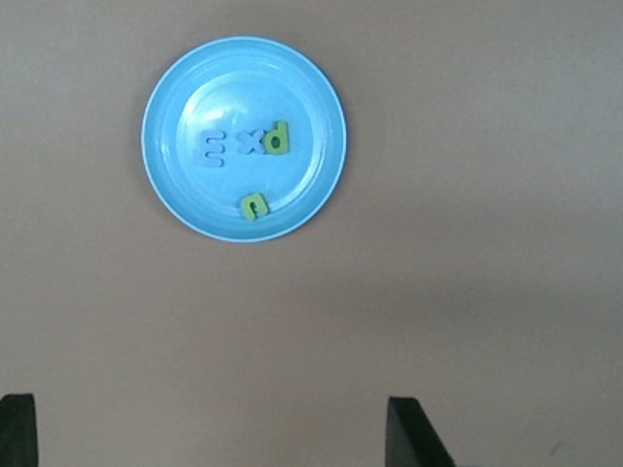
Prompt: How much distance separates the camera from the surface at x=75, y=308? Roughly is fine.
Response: 608 mm.

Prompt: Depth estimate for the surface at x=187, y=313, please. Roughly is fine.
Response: 620 mm.

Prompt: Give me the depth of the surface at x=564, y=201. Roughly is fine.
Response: 635 mm.

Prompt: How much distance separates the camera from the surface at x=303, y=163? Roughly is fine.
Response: 594 mm.

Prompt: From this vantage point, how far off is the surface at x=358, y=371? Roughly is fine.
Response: 647 mm.

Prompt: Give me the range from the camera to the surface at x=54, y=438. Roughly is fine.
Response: 631 mm.

